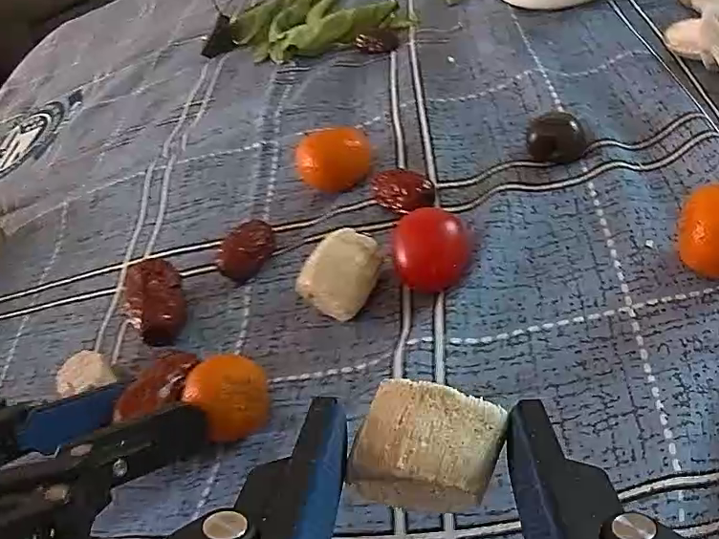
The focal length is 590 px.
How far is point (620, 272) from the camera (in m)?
0.211
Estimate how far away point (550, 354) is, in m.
0.197
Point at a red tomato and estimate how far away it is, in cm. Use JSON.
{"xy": [431, 249], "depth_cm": 21.5}
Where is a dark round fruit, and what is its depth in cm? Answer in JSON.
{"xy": [555, 137], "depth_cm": 25.1}
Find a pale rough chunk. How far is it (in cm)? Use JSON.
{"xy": [426, 457], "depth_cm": 11.1}
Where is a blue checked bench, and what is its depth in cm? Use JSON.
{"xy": [622, 369], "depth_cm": 18.7}
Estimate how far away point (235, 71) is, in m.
0.405
